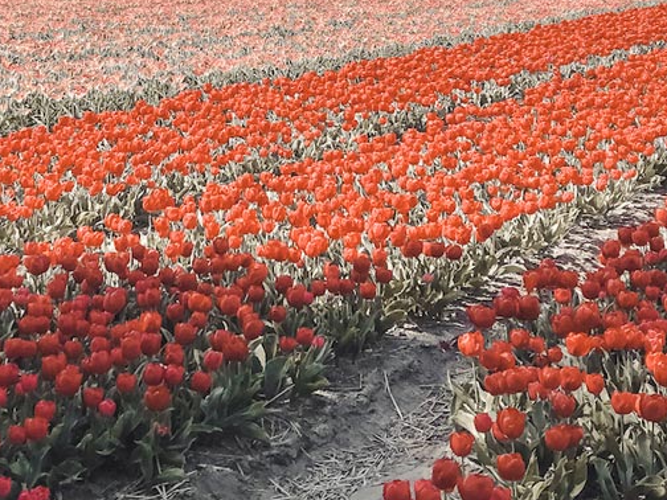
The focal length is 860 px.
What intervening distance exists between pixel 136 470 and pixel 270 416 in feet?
2.35

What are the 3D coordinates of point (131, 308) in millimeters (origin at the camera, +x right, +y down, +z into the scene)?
(-1005, 293, 4261)

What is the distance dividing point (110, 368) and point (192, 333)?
1.17ft

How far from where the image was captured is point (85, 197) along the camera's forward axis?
6212 millimetres

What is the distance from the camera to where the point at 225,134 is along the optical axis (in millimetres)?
7187

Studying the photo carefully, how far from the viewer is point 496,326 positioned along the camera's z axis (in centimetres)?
459

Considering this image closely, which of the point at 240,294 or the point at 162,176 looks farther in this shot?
the point at 162,176

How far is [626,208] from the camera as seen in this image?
715cm

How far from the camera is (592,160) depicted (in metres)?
6.46

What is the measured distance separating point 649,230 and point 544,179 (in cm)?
136

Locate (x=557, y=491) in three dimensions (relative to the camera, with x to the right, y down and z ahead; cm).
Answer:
(81, 87, 319)

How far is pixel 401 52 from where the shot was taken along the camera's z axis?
14.4 metres

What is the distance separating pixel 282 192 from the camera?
549cm

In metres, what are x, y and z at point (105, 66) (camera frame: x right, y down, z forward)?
(-3.43, -2.75, 12.74)

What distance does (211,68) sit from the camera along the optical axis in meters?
12.9

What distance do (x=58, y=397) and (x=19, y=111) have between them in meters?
6.65

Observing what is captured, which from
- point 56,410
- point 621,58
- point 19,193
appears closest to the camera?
point 56,410

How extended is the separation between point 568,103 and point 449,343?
467 cm

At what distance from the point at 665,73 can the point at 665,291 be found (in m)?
7.42

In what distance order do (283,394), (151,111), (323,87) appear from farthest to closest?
1. (323,87)
2. (151,111)
3. (283,394)

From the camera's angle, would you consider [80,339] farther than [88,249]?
No

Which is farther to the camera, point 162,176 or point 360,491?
point 162,176

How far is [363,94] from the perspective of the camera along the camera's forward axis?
9.28 metres
